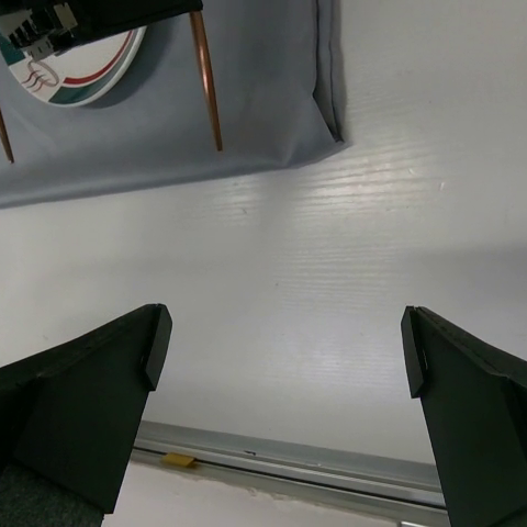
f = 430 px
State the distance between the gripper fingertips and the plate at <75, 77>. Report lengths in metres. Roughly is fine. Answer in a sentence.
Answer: Right now, the plate at <75, 77> is 0.35 metres from the gripper tips.
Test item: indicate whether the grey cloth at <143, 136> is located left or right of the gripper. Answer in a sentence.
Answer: To reach the grey cloth at <143, 136>, the hand has to go left.
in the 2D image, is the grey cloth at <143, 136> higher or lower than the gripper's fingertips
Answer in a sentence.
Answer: The grey cloth at <143, 136> is higher in the 2D image.
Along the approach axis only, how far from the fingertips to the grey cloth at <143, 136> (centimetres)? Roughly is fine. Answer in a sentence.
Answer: Along the tool axis, the grey cloth at <143, 136> sits beyond the tool tip by 23 centimetres.
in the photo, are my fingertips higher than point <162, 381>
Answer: Yes.
